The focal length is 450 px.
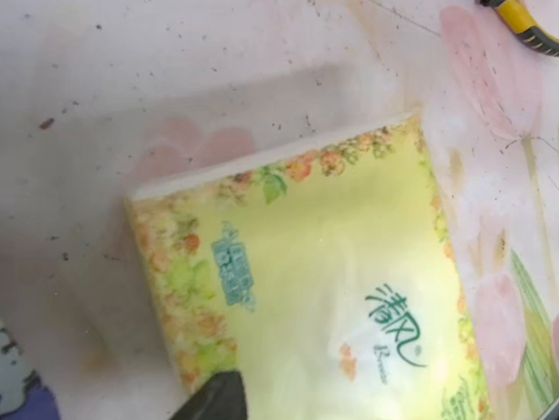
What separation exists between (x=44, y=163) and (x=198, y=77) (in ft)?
0.172

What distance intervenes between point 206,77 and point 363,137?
6.8cm

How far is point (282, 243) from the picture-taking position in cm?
13.7

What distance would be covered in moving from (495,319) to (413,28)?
16.5 centimetres

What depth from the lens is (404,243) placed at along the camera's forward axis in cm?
15.2

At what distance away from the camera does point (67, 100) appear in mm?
162

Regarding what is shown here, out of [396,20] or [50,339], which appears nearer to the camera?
[50,339]

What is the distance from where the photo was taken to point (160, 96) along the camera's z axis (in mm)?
173

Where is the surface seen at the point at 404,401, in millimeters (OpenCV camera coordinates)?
(42, 59, 154)

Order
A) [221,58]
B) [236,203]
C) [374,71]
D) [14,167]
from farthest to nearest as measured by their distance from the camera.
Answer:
[374,71] → [221,58] → [14,167] → [236,203]

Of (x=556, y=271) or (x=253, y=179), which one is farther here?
(x=556, y=271)

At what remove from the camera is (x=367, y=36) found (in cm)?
21.2

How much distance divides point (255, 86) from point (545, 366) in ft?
0.805

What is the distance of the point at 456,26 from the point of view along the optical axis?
0.793ft

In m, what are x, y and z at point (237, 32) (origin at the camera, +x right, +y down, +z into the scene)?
(-0.016, -0.066, 0.184)

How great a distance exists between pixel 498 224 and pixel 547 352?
9.3cm

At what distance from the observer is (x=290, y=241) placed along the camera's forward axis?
0.137 metres

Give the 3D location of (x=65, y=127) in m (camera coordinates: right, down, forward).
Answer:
(-0.062, -0.025, 0.162)

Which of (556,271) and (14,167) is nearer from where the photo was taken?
(14,167)

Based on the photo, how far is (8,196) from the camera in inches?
6.17

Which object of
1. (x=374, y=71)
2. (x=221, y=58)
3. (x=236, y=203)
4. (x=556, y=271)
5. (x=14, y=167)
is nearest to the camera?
(x=236, y=203)

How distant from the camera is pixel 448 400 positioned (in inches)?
6.42

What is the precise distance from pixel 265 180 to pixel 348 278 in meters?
0.039
